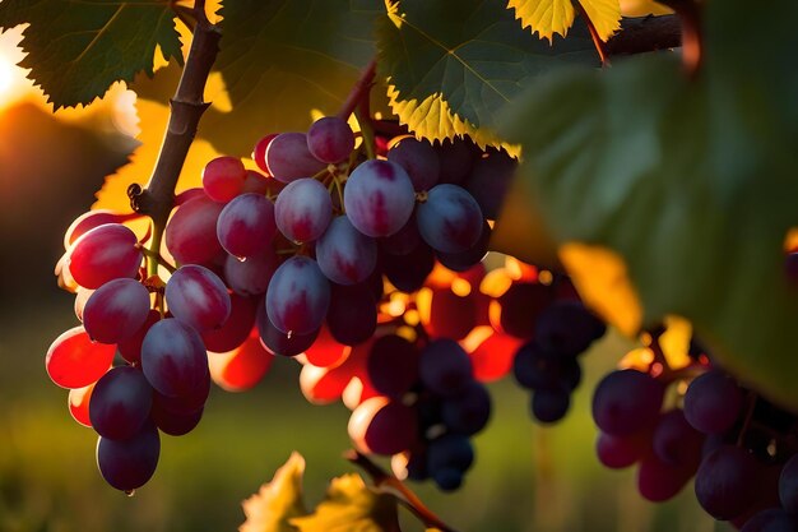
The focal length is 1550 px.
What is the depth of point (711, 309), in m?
0.32
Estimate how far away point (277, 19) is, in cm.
52.4
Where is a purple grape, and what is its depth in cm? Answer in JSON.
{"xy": [175, 359], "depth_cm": 46.4}
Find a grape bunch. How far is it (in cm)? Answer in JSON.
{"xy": [287, 290], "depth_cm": 47.7}
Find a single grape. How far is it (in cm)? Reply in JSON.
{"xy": [379, 198], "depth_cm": 46.0}
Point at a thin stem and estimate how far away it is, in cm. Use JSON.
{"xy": [358, 91], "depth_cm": 50.3}
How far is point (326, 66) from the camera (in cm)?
53.5
